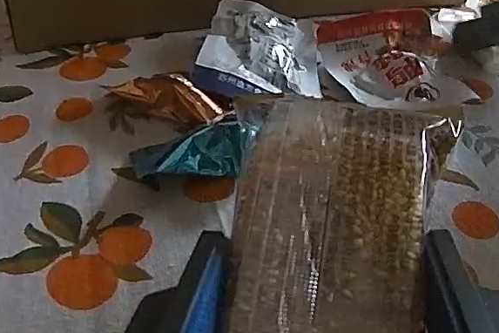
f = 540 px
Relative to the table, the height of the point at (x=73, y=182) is 0.0 inches.
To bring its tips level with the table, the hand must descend 2.1 inches.
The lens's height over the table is 6.2 inches.
